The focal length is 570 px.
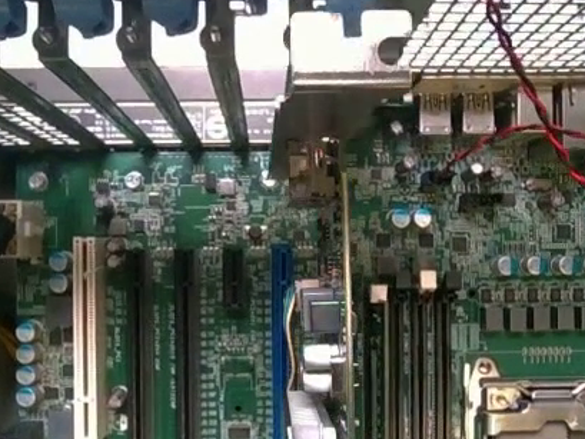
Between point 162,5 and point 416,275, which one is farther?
point 416,275

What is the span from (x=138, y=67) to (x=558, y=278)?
198 mm

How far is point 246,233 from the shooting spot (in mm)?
245

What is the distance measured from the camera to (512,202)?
0.819 feet

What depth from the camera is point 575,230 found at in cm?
25.1

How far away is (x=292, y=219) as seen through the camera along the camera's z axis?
0.246m

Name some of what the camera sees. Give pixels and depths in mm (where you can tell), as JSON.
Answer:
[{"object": "motherboard", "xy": [239, 409], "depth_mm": 237}, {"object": "gpu", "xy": [316, 338]}]

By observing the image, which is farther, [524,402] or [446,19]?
[524,402]

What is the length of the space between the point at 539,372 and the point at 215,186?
16.3cm

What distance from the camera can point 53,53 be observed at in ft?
0.450

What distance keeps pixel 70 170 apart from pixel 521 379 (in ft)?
0.710

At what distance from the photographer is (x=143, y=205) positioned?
0.244 m

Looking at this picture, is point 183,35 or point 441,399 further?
point 441,399

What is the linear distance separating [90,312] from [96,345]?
0.046ft

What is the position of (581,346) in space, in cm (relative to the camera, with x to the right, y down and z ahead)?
(12.6, 5.6, 24.6)

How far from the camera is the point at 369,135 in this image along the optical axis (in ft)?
0.822

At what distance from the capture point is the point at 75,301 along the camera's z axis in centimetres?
22.7

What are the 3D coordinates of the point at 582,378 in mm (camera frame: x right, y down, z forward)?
(127, 69, 245)
